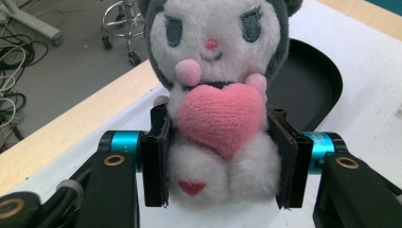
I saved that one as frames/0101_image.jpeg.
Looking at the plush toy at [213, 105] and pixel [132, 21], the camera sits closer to the plush toy at [213, 105].
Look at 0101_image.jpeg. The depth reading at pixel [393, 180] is 11.6 inches.
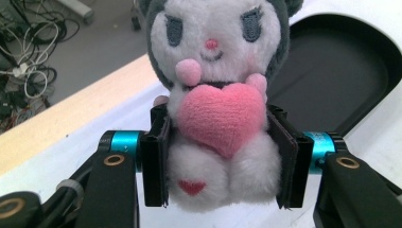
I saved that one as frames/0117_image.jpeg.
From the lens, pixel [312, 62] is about 13.5 inches away.
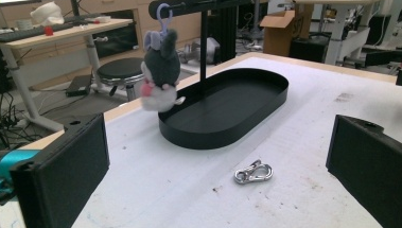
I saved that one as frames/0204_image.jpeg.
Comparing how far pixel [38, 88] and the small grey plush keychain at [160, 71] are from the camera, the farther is pixel [38, 88].
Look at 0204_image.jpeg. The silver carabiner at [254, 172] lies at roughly 11.5 inches from the camera.
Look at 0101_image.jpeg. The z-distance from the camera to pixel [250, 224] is 10.4 inches.
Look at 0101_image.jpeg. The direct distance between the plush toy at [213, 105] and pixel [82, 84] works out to 49.3 inches.
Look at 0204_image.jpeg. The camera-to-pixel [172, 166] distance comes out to 12.0 inches.
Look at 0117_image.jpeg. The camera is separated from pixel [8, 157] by 11.5 inches.
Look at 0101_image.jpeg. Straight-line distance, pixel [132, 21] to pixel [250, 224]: 48.0 inches.
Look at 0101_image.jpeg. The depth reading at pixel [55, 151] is 12.5 inches.
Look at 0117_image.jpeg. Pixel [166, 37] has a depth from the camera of 2.7 inches.
